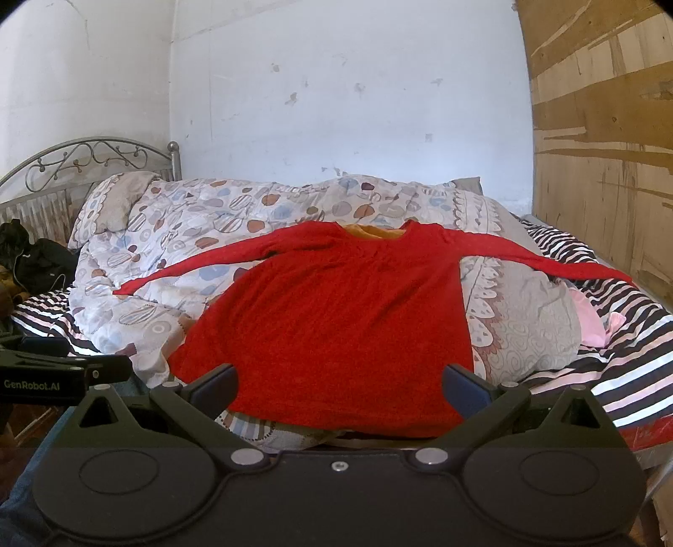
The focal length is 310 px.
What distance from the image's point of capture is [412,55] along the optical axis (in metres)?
1.318

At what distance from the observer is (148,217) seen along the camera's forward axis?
91.1 cm

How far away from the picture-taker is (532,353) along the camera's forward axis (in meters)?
0.284

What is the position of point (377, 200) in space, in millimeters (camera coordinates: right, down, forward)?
(103, -255, 861)

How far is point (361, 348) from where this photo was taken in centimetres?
31.4

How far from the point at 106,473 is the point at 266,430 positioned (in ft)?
0.907

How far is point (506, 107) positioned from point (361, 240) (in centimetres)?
138.9

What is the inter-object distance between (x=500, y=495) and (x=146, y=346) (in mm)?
446

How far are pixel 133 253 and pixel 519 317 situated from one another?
3.338 ft

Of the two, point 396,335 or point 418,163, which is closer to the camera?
point 396,335

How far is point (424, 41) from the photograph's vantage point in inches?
49.75

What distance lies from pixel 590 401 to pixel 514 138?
1774 mm

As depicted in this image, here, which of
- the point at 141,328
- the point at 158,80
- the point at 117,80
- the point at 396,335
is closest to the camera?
the point at 396,335

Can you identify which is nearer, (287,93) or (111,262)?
(111,262)

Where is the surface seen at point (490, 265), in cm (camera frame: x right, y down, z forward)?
(25.6, -4.4, 49.6)

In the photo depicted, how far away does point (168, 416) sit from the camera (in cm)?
6.8

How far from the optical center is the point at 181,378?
0.339 metres

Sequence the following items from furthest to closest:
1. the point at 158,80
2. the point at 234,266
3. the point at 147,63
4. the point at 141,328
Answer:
the point at 158,80, the point at 147,63, the point at 234,266, the point at 141,328

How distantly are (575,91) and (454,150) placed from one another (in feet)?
2.553

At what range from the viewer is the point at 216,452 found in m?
0.055

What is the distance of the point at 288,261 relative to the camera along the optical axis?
552mm

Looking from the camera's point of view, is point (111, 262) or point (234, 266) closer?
point (234, 266)

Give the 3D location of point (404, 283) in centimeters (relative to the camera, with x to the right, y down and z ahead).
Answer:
(8.4, -0.9, 40.5)
